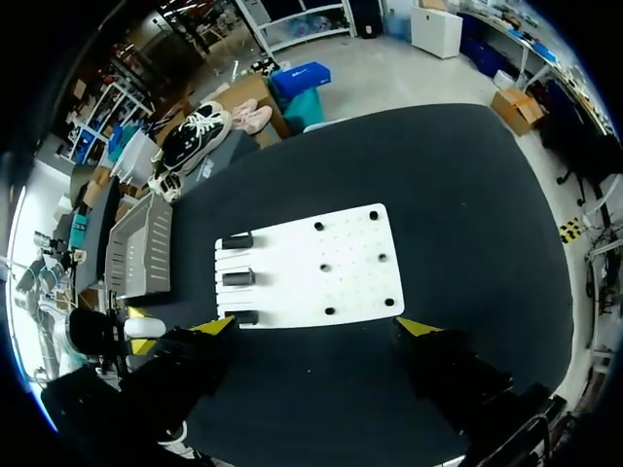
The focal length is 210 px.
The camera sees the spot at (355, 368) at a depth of 249 millimeters.
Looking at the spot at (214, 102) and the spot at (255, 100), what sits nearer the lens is the spot at (214, 102).
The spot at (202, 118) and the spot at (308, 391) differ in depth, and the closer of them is the spot at (308, 391).
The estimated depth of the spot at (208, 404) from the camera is 291 millimeters.
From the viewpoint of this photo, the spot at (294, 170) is 349 millimeters away.
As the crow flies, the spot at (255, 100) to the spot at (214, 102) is 251 millimeters.
